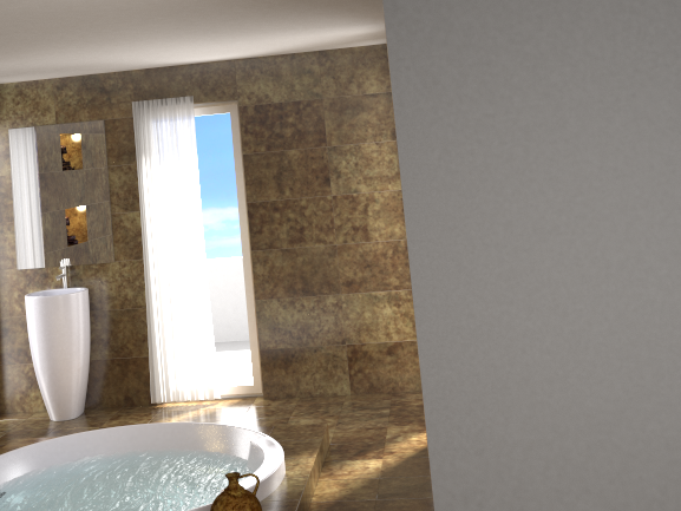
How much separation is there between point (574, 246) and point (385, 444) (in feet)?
9.99

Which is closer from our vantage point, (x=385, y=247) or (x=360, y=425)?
(x=360, y=425)

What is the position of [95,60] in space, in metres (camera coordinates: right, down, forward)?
(-1.65, -1.29, 6.67)

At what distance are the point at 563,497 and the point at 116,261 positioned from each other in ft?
15.5

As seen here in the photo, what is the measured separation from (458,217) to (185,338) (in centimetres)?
439

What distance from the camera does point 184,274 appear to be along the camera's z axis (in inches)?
302

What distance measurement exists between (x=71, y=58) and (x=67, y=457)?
243 centimetres

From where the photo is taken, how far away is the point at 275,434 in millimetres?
6326

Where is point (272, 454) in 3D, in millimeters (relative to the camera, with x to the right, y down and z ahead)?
(-366, 1018, 5627)

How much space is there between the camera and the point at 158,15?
193 inches

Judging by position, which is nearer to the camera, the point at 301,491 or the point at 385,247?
the point at 301,491

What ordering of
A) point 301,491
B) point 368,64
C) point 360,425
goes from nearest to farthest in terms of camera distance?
point 301,491 < point 360,425 < point 368,64

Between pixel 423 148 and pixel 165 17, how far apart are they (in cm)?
192

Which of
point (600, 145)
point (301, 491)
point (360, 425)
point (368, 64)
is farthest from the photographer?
point (368, 64)

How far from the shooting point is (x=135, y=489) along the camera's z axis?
5.66m

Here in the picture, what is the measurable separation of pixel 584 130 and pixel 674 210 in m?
0.40

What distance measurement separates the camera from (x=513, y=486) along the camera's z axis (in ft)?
12.3

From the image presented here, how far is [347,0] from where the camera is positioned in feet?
16.4

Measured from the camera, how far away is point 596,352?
3.69 metres

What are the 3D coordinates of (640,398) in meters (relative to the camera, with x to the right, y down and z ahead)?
(1.01, 0.46, 3.69)

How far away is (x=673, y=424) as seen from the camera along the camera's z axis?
3.69 metres

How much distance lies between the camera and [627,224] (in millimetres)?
3628
